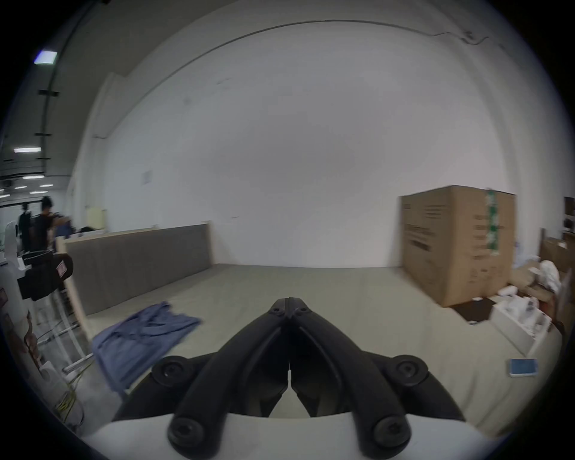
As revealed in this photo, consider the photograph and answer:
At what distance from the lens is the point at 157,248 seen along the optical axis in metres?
0.850

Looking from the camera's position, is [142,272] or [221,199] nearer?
[142,272]

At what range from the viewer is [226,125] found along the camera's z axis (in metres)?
1.275

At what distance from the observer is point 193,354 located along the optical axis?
0.363m

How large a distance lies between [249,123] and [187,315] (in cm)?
141.3

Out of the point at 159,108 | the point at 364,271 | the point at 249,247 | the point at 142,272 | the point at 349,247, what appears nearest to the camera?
the point at 142,272

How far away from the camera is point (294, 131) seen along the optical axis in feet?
3.769

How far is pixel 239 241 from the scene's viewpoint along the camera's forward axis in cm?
135.9

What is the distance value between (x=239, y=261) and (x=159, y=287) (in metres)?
0.690

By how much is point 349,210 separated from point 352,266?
406 mm

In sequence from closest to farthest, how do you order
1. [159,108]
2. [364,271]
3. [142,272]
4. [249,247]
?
[142,272] → [364,271] → [249,247] → [159,108]

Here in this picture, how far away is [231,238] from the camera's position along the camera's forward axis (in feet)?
4.511

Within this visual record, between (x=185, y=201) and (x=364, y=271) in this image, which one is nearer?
(x=364, y=271)

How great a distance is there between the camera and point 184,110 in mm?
1380

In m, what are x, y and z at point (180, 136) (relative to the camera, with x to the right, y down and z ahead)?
(-1.160, -1.011, 1.418)

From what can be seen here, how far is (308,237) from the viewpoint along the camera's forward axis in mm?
1214

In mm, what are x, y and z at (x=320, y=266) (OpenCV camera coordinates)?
(242, 268, 1220)

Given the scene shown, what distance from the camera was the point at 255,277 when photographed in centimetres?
103.7

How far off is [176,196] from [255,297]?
1.400 meters

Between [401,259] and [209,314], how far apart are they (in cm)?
121.7

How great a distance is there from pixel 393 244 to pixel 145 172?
9.082ft

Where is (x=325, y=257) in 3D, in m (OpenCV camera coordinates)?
(0.271, 0.193, 1.196)

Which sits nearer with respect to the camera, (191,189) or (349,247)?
(349,247)
